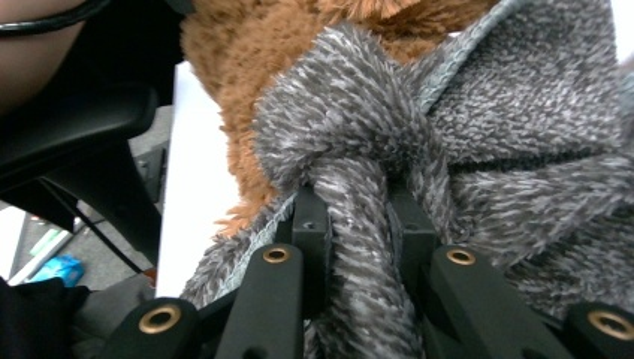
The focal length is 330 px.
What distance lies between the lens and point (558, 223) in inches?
3.50

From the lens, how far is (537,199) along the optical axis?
0.093m

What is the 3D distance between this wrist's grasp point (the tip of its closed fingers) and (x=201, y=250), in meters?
0.166

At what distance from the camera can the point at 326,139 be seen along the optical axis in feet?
0.289

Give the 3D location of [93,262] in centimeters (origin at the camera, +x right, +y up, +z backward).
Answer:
(-80.6, -30.0, -116.5)

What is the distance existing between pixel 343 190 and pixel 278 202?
0.021 m

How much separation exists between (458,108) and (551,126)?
2.8cm

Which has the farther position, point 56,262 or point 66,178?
point 56,262

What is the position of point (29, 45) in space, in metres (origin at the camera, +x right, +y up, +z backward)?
(-0.252, 0.118, -0.284)

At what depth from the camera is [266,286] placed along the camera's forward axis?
0.196ft

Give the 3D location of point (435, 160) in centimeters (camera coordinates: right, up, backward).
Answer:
(3.5, 0.5, -9.4)

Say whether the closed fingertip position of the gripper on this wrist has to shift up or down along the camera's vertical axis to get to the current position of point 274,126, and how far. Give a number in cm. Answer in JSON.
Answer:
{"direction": "up", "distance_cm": 2.2}

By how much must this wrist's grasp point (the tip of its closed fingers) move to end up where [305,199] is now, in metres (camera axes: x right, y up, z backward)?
(-0.012, 0.001, 0.025)

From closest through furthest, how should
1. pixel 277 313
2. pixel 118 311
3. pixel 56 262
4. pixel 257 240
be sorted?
pixel 277 313
pixel 257 240
pixel 118 311
pixel 56 262

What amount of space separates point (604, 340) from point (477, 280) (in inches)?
0.74

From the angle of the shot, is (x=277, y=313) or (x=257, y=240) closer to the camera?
(x=277, y=313)

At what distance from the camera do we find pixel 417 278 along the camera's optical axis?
76mm

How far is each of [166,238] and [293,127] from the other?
20.6 centimetres

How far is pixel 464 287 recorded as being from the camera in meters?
0.060

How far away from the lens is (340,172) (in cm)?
8.7

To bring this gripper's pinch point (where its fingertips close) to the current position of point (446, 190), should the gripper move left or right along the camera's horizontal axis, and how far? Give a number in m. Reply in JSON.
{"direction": "right", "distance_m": 0.029}

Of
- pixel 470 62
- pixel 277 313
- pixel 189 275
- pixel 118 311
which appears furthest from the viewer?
pixel 118 311

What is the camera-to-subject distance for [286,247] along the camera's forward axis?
0.070m

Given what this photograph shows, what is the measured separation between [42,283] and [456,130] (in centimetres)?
40.7

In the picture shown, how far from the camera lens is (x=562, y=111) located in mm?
102

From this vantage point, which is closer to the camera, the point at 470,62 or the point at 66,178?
the point at 470,62

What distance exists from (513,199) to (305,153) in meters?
0.063
